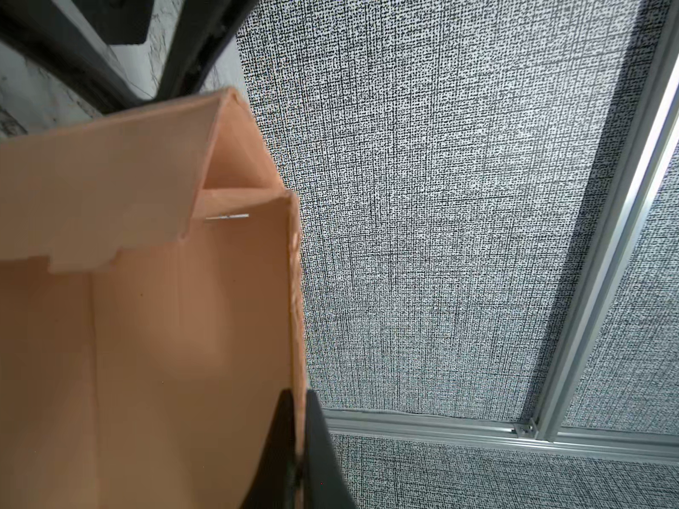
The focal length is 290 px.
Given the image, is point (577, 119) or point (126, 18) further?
point (577, 119)

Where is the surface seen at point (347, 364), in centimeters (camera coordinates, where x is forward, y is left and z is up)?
(64.3, -1.1, -22.5)

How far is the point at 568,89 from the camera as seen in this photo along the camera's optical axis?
384mm

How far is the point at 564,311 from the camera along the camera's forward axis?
1.787ft

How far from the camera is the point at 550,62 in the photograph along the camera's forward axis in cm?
37.1

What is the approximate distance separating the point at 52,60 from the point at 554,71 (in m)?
0.481

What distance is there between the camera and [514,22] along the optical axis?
353 millimetres

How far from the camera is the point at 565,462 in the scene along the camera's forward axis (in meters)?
0.654

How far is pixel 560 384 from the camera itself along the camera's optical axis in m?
0.577

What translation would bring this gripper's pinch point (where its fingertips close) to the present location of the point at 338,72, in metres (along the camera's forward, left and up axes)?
(0.282, -0.011, 0.275)

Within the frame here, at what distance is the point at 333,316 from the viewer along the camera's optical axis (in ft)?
1.899

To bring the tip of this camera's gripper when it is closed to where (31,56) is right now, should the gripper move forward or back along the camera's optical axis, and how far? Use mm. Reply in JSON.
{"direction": "back", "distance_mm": 44}

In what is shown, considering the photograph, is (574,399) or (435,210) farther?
(574,399)

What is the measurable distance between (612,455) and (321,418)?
853 millimetres

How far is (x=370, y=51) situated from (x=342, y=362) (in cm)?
54.1

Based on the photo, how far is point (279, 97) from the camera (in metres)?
0.386

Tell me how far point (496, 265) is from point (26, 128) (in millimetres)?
564

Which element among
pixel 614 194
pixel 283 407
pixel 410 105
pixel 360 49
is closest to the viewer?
pixel 283 407

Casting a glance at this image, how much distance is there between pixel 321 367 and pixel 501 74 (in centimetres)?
57.4

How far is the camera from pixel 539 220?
0.468 metres

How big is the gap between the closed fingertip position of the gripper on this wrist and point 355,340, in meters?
0.531

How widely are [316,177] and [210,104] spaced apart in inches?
15.10

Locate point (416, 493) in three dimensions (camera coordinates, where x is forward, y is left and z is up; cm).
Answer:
(60.6, -14.5, -44.2)

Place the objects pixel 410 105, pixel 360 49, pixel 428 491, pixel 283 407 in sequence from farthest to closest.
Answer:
1. pixel 428 491
2. pixel 410 105
3. pixel 360 49
4. pixel 283 407

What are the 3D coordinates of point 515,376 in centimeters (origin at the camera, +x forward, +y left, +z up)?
(62.5, -34.0, -22.5)

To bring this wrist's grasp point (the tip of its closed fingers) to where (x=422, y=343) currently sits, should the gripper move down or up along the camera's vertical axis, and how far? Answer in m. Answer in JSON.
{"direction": "down", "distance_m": 0.118}

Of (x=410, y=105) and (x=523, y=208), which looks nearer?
(x=410, y=105)
